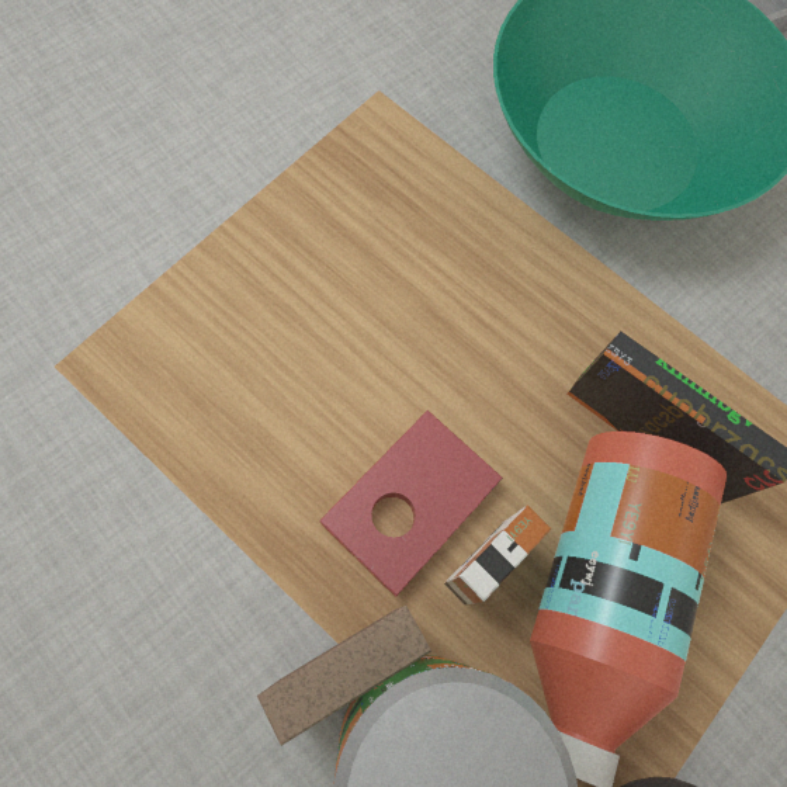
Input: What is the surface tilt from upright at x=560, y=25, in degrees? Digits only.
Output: 35
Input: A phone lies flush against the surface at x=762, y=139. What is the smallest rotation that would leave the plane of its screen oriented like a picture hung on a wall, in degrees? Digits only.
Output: 34
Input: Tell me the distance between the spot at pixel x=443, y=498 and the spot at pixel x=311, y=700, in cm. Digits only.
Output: 12.0
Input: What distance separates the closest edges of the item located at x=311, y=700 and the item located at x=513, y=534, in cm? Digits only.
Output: 2.6
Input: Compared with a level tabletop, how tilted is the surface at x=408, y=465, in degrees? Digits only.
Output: 0
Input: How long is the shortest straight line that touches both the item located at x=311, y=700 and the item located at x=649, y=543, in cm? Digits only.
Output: 4.8
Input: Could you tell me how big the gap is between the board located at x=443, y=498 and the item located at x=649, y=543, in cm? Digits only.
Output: 3.3
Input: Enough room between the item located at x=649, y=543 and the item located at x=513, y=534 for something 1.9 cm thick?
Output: no
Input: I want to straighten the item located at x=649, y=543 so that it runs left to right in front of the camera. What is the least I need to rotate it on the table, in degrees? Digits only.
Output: 69
